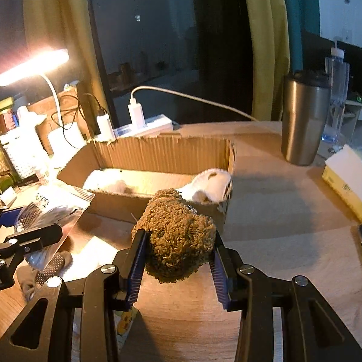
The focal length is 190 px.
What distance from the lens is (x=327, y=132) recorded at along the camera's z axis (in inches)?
13.55

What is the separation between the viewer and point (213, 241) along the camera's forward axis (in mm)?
103

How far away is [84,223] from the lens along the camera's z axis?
26.1 cm

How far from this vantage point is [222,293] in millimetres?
73

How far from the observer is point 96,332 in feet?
0.128

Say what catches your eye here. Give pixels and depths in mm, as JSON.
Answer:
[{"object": "brown plush bear", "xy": [179, 235], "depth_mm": 104}, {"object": "steel tumbler", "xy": [304, 120], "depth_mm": 243}, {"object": "bag", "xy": [55, 207], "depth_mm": 136}]

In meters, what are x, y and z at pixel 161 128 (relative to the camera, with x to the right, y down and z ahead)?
(-0.048, -0.131, 0.452)

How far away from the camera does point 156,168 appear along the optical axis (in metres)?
0.325

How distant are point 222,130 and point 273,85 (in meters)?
0.533

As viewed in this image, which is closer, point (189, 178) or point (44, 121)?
point (189, 178)

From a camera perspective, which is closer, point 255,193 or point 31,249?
point 31,249

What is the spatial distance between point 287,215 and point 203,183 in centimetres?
13.5

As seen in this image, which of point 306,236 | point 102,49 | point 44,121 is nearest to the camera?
point 306,236

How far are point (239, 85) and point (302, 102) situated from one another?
2.433 ft

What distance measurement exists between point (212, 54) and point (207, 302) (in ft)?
3.194

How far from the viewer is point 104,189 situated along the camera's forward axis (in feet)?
0.882

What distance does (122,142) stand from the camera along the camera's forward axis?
312 mm

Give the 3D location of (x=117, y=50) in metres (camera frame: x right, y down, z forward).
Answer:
(-0.265, -0.555, 0.620)
